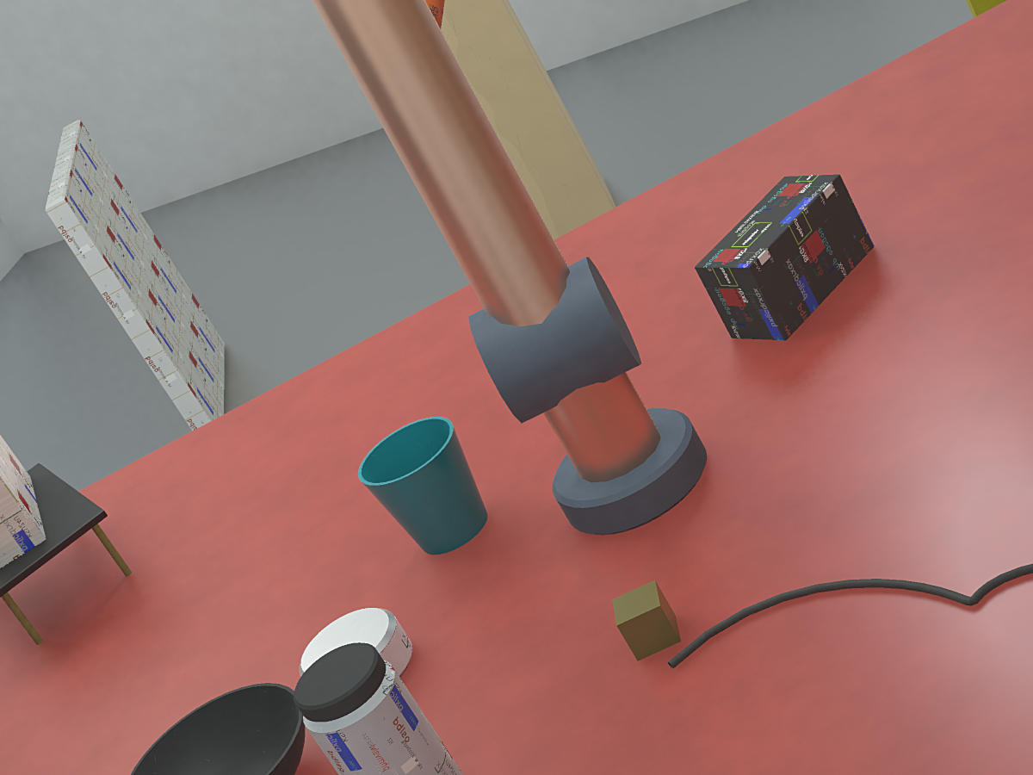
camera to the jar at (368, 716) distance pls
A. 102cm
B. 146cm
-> B.
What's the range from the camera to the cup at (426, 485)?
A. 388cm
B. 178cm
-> B.
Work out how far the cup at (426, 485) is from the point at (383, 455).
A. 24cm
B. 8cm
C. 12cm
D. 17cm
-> B.
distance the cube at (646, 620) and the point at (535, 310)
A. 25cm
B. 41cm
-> A.
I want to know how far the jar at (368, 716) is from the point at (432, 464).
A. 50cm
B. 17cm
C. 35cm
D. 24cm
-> C.
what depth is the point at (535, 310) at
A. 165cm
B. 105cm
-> A.
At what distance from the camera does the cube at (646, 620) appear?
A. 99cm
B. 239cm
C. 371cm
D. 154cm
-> D.
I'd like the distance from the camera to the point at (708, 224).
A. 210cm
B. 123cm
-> A.
